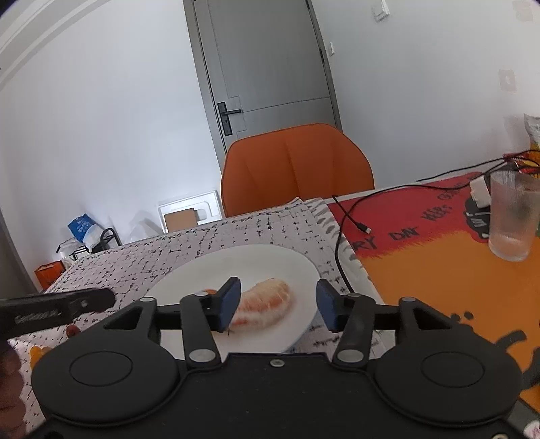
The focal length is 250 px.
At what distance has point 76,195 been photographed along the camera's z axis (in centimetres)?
165.6

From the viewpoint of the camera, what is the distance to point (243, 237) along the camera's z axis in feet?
1.453

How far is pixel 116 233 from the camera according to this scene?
1812mm

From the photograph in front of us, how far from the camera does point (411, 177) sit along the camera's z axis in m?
0.981

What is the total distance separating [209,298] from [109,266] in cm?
49.9

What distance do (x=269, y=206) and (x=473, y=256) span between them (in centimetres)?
59.9

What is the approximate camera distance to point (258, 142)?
79.8cm

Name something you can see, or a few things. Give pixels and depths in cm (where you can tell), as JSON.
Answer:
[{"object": "peeled citrus segment", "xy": [265, 303], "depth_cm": 23.9}, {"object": "ribbed clear glass", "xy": [511, 216]}, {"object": "plate", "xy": [270, 262], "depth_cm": 30.5}]

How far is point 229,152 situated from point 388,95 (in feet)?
2.508

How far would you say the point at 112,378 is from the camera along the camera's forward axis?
0.132 feet

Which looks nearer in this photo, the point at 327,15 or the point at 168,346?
the point at 168,346

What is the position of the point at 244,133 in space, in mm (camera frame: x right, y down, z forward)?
(-226, -608, 1643)

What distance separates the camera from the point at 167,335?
0.219 meters

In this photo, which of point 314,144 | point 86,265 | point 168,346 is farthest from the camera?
point 314,144

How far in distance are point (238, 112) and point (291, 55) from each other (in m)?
0.556

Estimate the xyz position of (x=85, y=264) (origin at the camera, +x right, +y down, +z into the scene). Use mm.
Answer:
(-485, 107, 497)

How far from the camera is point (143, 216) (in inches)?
70.51

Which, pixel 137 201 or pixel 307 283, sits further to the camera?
pixel 137 201
